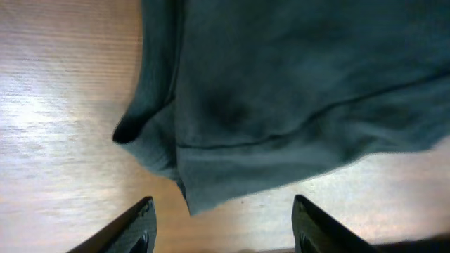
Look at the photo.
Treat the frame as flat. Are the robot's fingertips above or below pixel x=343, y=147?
Below

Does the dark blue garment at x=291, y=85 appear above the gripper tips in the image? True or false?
True

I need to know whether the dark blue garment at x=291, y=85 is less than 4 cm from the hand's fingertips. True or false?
False

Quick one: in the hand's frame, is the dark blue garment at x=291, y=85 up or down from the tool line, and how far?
3.8 cm up

